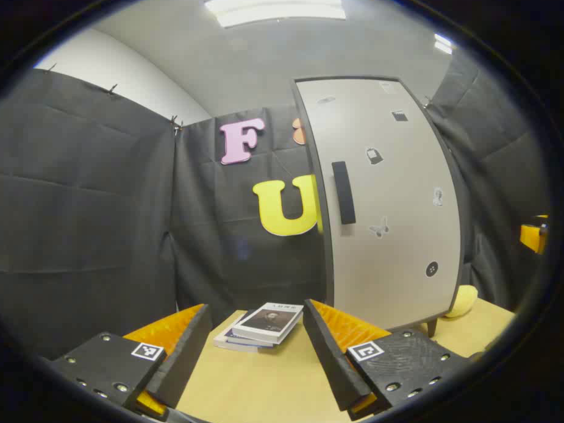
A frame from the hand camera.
### Compute the depth of the closed cabinet near (386, 205) in camera coordinates. Reply in plain English.
The camera is 0.395 m from the closed cabinet near (386, 205).

### Pixel (173, 150) from the closed cabinet near (386, 205), distance? Reply in plain English.
Approximately 1.392 m.

### Could you estimate how much farther pixel (173, 150) is from the camera than pixel (132, 317)? Reply in plain English.
Just about 0.615 m.

